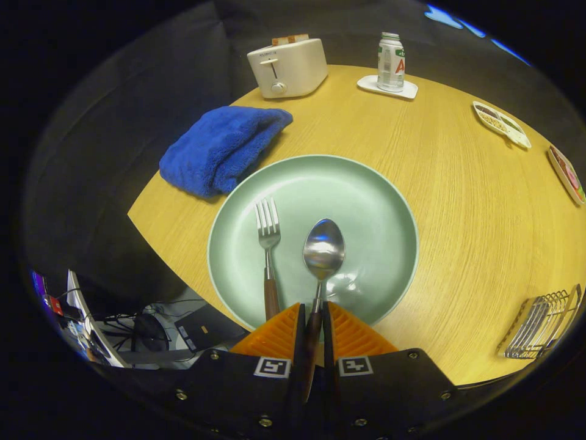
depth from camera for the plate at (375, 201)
19.3 centimeters
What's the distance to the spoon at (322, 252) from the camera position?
17.5 centimeters
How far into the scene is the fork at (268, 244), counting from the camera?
19.7 centimeters
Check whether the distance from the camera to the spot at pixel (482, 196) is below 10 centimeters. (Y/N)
N
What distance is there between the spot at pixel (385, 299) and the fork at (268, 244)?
12.4 centimeters
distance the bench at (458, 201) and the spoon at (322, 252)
18.2 centimeters
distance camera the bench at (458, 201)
18.1 centimeters
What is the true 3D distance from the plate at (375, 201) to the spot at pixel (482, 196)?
16.6 centimeters
